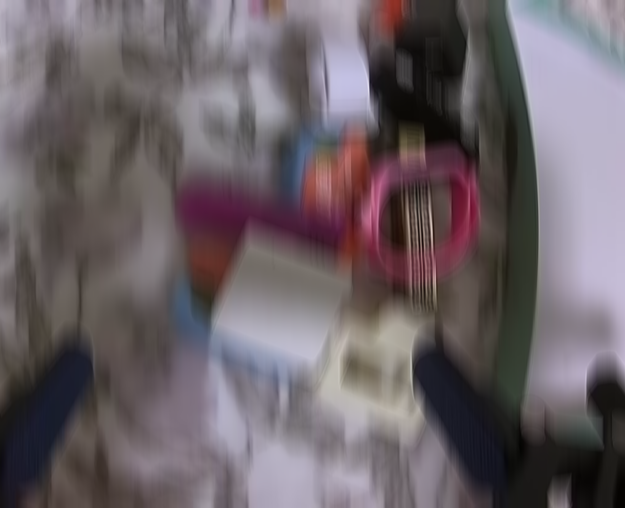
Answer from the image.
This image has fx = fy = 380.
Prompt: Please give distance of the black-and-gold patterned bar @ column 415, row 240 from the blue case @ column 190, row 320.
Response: about 10.6 cm

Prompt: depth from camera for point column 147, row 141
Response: about 18.1 cm

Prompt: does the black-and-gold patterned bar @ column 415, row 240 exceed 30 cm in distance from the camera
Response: nope

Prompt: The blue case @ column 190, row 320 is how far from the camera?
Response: about 15.3 cm

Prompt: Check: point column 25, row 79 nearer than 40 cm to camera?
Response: yep

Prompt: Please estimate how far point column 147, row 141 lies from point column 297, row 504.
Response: about 20.4 cm

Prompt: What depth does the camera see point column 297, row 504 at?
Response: about 16.0 cm

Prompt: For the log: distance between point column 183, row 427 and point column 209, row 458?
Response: about 2.0 cm

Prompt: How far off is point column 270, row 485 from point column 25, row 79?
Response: about 28.7 cm

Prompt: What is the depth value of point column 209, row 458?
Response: about 15.9 cm

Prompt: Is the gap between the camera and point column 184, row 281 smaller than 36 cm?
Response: yep

